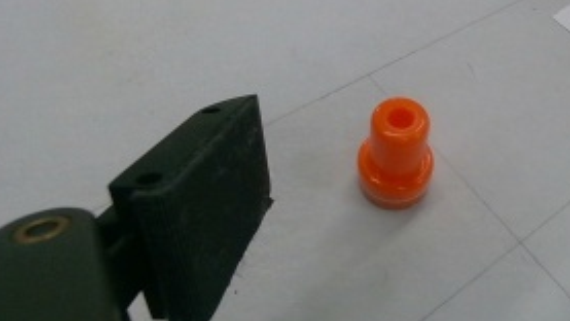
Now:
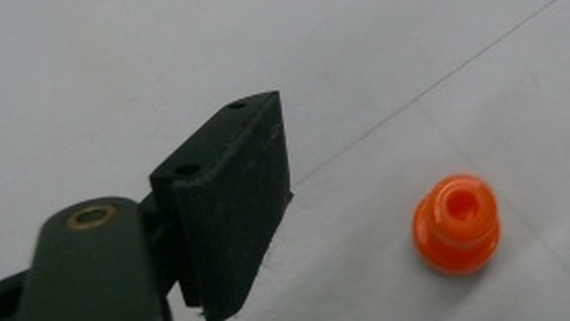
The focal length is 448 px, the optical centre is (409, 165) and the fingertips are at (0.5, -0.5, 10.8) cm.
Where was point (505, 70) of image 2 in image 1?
[447, 60]
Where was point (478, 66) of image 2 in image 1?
[424, 55]
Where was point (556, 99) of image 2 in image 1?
[488, 84]
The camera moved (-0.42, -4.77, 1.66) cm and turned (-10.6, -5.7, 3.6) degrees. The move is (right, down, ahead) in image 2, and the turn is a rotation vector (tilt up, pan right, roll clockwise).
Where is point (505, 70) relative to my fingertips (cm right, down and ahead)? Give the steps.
Match in image 1: (447, 60)
Lens distortion: small
Without the rotation = (447, 60) rotated by (10.6, 5.7, -3.6) degrees = (487, -39)
Disparity in y = -39 - 70 = -109 px
Pixels from centre = -39 - 165 = -204 px
Depth = (focal length · move down - pixels from centre · move ahead) / disparity = (448 · (-4.77) - (-204) · 1.66) / (-109) = (-2136.96 - (-338.64)) / (-109) = -1798.32 / (-109) = 16.5 cm
Right of the camera = (x - centre x) · depth / focal length = (505 - 409) · 16.5 / 448 = 3.5 cm
Down from the camera = (y - centre y) · depth / focal length = (70 - 165) · 16.5 / 448 = -3.5 cm
From the fingertips = (right, down, depth) - fingertips = (3.5, -3.5, 16.5) - (0.5, -0.5, 10.8) = (3.0, -3.0, 5.7) cm
Between the fingers? no
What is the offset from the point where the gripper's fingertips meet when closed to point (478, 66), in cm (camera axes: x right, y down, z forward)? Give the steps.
Match in image 1: (424, 55)
Lens distortion: small
Without the rotation = (424, 55) rotated by (10.6, 5.7, -3.6) degrees = (461, -42)
Disparity in y = -42 - 66 = -108 px
Pixels from centre = -42 - 165 = -207 px
Depth = (focal length · move down - pixels from centre · move ahead) / disparity = (448 · (-4.77) - (-207) · 1.66) / (-108) = (-2136.96 - (-343.62)) / (-108) = -1793.34 / (-108) = 16.6 cm
Right of the camera = (x - centre x) · depth / focal length = (478 - 409) · 16.6 / 448 = 2.6 cm
Down from the camera = (y - centre y) · depth / focal length = (66 - 165) · 16.6 / 448 = -3.7 cm
From the fingertips = (right, down, depth) - fingertips = (2.6, -3.7, 16.6) - (0.5, -0.5, 10.8) = (2.1, -3.2, 5.8) cm
Between the fingers? no
